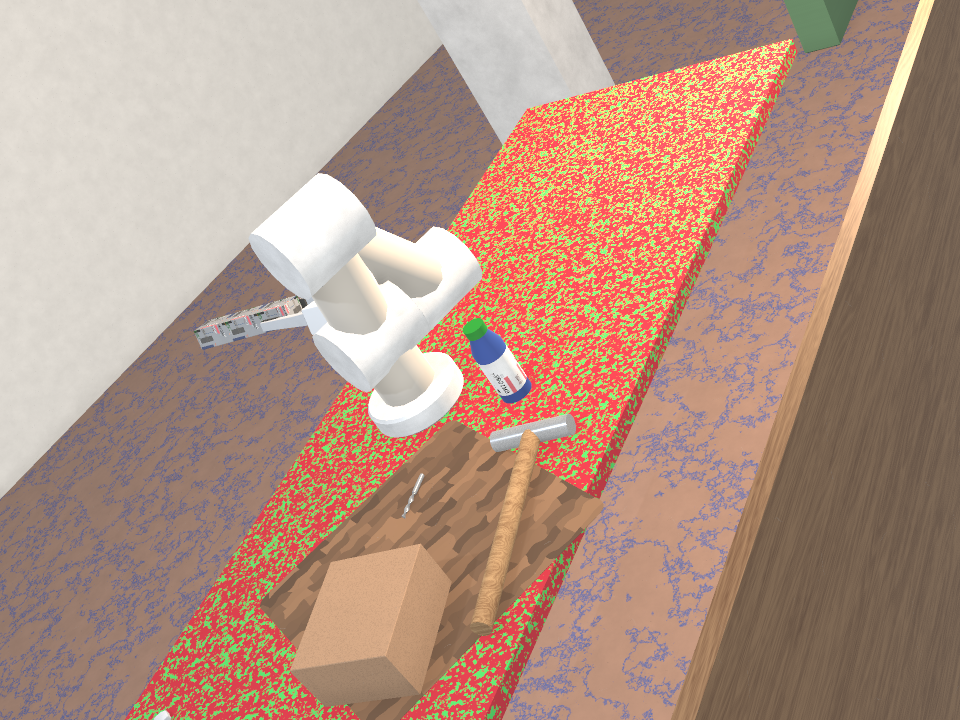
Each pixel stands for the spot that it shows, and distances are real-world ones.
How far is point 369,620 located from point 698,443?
1.446 metres

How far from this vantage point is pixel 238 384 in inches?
155.17

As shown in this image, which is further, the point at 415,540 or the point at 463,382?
the point at 463,382

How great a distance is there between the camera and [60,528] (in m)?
3.820

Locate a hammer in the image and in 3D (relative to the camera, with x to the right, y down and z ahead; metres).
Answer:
(512,508), at (0.038, 0.174, 1.364)

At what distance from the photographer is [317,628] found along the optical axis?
1301 millimetres

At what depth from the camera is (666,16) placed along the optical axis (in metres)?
4.415

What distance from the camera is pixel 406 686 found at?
1.243 meters

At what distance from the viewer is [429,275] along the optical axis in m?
1.662

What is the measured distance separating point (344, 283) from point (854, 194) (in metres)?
0.627

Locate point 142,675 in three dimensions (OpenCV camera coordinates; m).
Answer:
(-0.866, 0.809, 2.986)

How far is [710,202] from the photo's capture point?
168.5 cm

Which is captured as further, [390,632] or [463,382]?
[463,382]

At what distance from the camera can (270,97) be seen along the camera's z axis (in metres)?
4.891

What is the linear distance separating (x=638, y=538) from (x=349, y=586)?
4.038 ft

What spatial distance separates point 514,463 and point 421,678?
0.963ft

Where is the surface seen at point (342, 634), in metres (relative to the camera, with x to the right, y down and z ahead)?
(-0.150, 0.300, 1.272)

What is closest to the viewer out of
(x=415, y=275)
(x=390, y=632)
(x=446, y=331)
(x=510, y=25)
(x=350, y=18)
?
(x=390, y=632)
